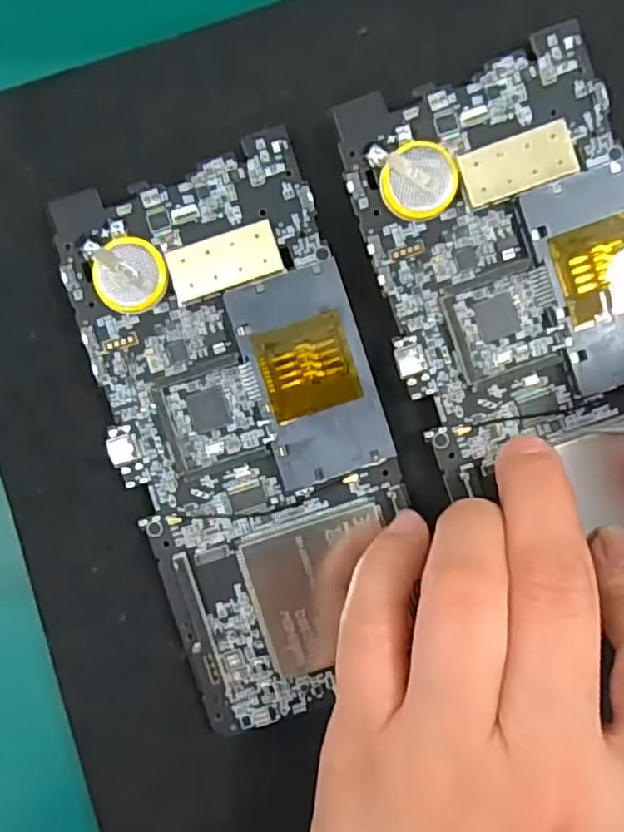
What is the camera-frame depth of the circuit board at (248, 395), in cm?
17.9
